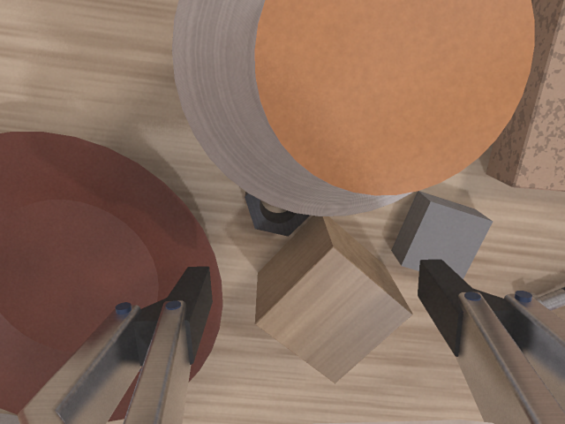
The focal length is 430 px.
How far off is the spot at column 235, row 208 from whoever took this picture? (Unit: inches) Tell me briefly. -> Maybe 7.6 inches.
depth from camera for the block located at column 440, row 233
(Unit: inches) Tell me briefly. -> Maybe 7.2 inches.
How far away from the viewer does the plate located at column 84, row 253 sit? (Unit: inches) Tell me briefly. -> About 7.7 inches.
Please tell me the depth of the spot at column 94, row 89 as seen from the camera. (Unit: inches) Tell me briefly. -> Approximately 6.9 inches.
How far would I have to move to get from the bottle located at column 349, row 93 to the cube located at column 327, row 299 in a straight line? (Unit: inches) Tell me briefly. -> That's roughly 4.9 inches.
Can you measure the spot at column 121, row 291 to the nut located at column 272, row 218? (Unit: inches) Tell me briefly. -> About 3.2 inches.
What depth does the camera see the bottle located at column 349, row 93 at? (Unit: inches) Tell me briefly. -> I'd say 1.8 inches.
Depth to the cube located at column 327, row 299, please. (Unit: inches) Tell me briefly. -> 6.3 inches, roughly.
